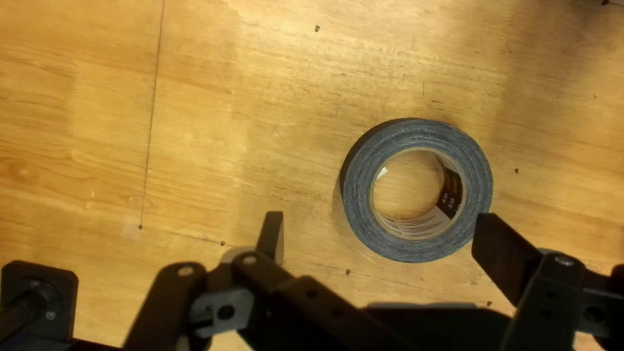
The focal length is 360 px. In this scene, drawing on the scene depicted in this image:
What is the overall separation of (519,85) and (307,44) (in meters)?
0.201

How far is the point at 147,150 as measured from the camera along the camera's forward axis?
35.6cm

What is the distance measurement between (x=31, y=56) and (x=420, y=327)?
41.8cm

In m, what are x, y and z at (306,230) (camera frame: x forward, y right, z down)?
(0.368, -0.007, 0.055)

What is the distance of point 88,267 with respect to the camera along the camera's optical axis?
0.384 m

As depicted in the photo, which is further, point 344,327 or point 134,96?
point 134,96

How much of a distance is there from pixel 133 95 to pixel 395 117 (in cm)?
25.4

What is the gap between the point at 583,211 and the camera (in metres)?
0.355

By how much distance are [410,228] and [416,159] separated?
0.222 feet

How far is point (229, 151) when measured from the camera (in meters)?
0.354

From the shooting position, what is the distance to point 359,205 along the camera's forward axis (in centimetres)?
31.2

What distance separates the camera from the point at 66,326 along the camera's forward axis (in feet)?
1.282

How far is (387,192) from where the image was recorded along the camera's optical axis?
1.170 feet

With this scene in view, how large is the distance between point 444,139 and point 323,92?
0.118m

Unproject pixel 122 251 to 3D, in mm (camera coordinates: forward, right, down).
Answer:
(379, -203, 79)

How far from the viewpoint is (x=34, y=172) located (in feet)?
1.196

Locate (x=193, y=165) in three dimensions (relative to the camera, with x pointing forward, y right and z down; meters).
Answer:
(0.358, -0.120, -0.011)

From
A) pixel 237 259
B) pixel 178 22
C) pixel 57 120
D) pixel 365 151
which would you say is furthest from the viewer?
pixel 57 120

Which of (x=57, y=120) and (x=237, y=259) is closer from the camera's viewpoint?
(x=237, y=259)

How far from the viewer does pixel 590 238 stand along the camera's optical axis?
1.182ft

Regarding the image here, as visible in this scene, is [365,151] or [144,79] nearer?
[365,151]

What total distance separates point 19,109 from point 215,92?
196 mm

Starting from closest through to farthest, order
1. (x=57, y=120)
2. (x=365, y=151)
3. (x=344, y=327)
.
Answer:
(x=344, y=327) < (x=365, y=151) < (x=57, y=120)
